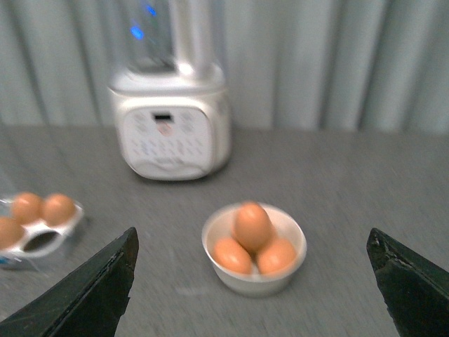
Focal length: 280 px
I need to point straight at the egg-filled box seen at [36, 245]. How much left/right, how much up/down?
[A] left by 24 cm, down by 18 cm [B] right by 24 cm, up by 18 cm [C] left by 24 cm, up by 18 cm [D] right by 24 cm, down by 18 cm
A
Gripper needs to face the round cream bowl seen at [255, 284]. What's the shift across and up/down?
[A] left by 2 cm, up by 18 cm [B] right by 2 cm, down by 18 cm [C] right by 2 cm, up by 18 cm [D] left by 2 cm, down by 18 cm
B
left or right for the white appliance
[A] left [B] right
A
How far does the arm still need to advance before the fingertips are even with the egg-filled box seen at [36, 245]?
[A] 8 cm [B] 39 cm [C] 4 cm [D] 18 cm
D
